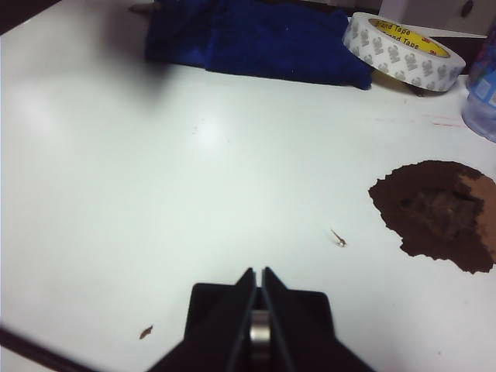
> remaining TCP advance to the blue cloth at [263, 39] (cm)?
29.6
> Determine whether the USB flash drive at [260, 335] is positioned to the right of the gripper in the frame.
Yes.
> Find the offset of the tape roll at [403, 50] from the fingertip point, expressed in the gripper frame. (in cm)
right 13.1, up 2.2, forward 25.4
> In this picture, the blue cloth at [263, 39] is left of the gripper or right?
right
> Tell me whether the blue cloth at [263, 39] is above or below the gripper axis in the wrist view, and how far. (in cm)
up 2.5
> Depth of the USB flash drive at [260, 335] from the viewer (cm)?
7.2
